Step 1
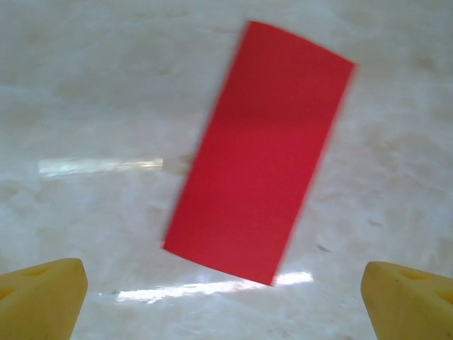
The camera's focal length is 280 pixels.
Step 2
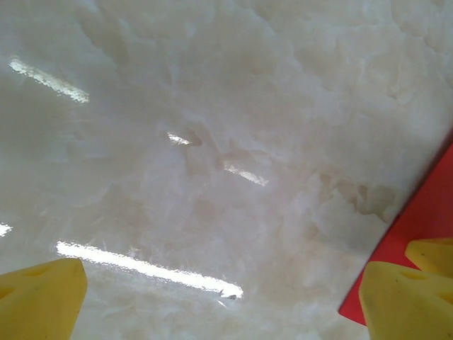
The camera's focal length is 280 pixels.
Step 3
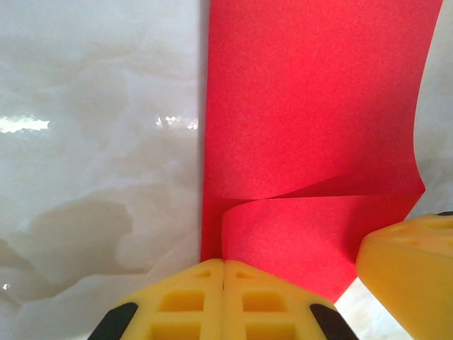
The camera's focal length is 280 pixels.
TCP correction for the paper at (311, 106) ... Right by 3 centimetres, up by 5 centimetres.
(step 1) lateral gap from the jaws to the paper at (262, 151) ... Right by 3 centimetres.
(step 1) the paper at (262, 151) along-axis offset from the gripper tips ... 15 centimetres.
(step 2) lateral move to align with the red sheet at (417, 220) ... Right by 16 centimetres.
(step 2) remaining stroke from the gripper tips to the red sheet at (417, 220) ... 12 centimetres.
